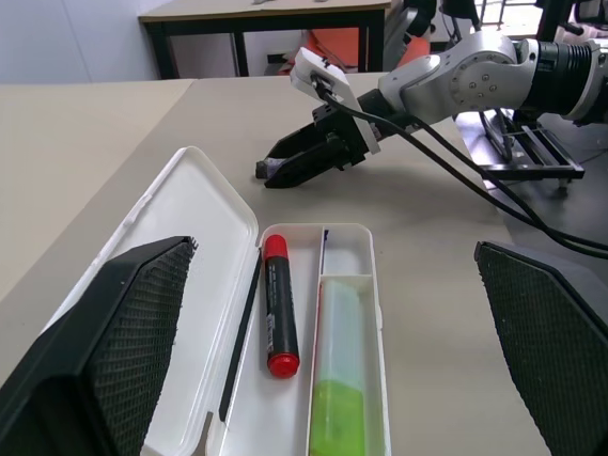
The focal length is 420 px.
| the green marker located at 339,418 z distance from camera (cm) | 19.7 |
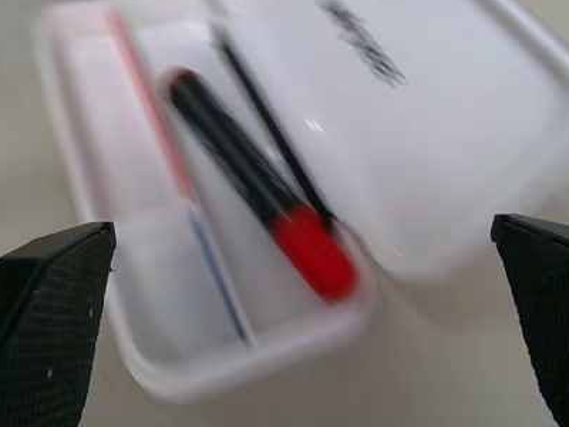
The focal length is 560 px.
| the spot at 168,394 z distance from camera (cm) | 16.9 |
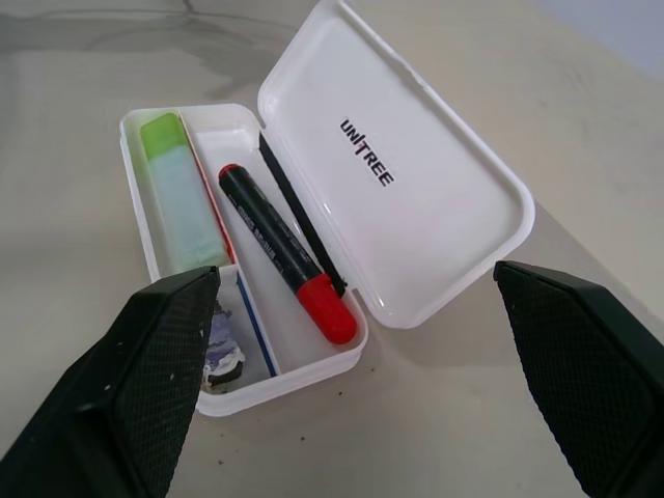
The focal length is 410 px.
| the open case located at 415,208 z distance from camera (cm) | 18.1 |
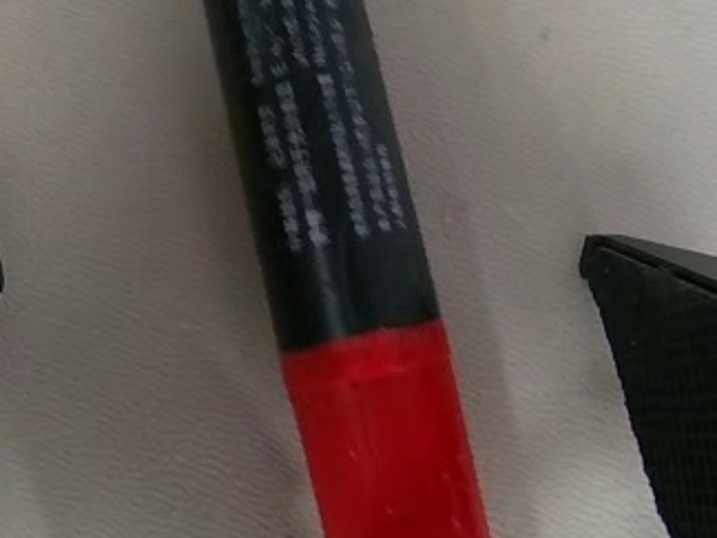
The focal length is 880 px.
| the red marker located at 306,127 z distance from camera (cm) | 9.1 |
